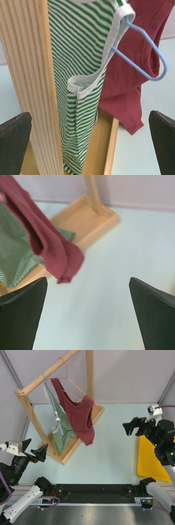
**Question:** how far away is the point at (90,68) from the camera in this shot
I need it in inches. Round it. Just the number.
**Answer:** 12

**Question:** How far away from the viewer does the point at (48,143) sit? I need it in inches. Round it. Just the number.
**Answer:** 12

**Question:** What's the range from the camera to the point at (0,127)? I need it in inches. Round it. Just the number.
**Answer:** 4

